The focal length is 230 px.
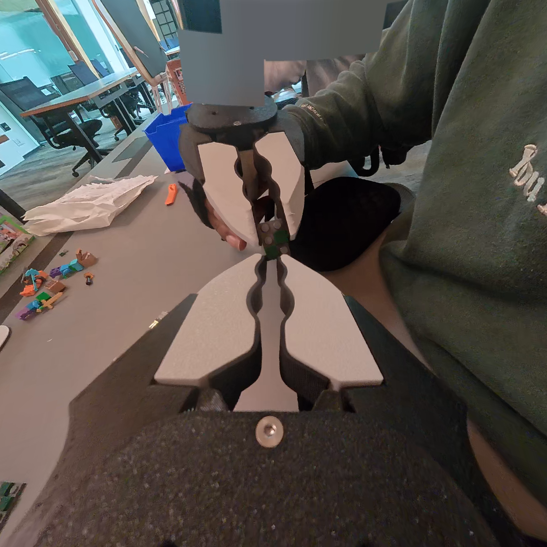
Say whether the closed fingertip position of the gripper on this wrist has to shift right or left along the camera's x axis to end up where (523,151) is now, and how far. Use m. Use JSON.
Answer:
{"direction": "right", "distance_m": 0.140}

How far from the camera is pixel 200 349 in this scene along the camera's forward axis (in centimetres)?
7.1

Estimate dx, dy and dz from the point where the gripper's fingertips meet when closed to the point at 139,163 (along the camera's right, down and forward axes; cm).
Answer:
(-42.3, -33.8, 58.1)

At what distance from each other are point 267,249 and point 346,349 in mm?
86

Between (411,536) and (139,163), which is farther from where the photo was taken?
(139,163)

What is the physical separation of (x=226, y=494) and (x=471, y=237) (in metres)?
0.187

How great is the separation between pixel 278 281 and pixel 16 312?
1.463 ft

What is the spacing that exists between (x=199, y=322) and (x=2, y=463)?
292 mm

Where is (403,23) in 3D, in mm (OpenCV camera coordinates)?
(139, -267, 245)

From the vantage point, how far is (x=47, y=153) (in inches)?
165.60

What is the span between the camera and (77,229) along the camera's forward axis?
45.9 cm

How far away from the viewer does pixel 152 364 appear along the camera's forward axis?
0.066 meters

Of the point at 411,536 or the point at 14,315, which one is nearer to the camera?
the point at 411,536

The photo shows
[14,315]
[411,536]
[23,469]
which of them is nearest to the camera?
[411,536]

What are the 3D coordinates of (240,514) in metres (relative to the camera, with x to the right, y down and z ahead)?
(-0.006, 0.040, 0.038)

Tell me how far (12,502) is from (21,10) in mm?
7432

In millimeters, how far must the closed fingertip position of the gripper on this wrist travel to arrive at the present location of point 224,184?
58

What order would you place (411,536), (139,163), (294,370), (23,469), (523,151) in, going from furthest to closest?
1. (139,163)
2. (23,469)
3. (523,151)
4. (294,370)
5. (411,536)

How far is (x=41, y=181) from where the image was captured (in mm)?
3179

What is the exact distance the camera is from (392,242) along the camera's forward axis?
240mm

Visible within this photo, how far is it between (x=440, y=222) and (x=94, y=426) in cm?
22.0

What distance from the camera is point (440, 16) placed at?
207mm

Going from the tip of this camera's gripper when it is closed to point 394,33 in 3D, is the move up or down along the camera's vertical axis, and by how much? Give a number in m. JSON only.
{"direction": "up", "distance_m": 0.256}

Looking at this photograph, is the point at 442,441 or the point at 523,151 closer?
the point at 442,441

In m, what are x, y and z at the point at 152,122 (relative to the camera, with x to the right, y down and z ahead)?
(-0.308, -0.385, 0.585)

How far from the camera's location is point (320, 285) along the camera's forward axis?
0.330 feet

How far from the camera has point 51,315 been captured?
321 millimetres
